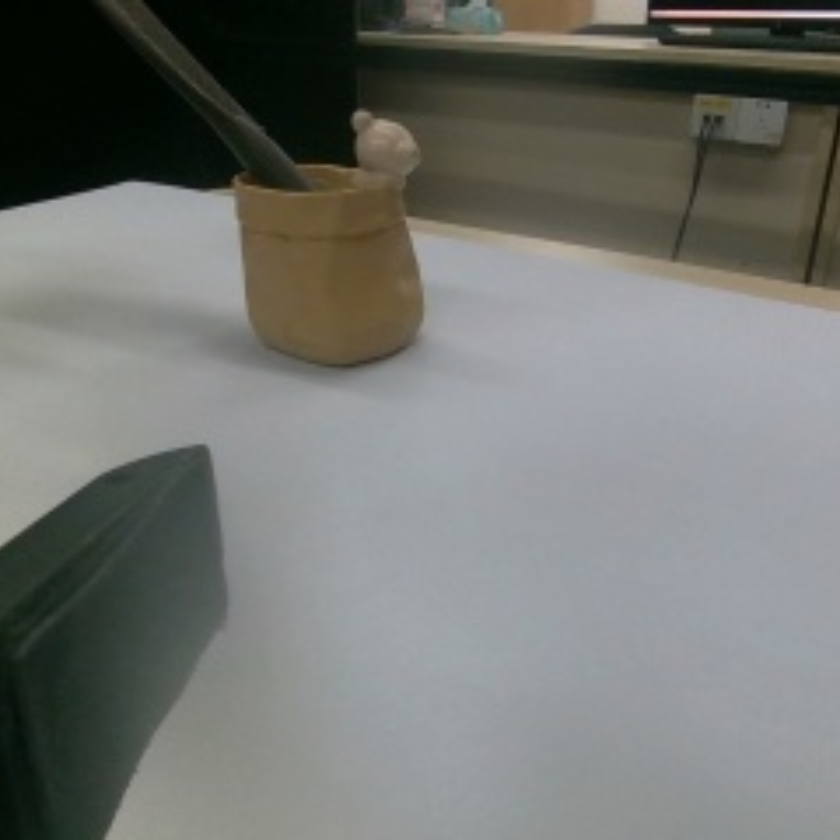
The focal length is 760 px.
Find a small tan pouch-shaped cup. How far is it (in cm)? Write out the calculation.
Pixel: (334, 288)
Endpoints: (247, 273), (414, 256)
Size in the image = √((414 − 247)² + (273 − 256)²) = 168 px
Real size ≈ 7.6 cm
Distance from the camera = focal length × real size / size in the image = 760 × 7.6 / 168 = 34.4 cm
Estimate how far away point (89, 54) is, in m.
1.041
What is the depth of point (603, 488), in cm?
26.6
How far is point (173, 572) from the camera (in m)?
0.075
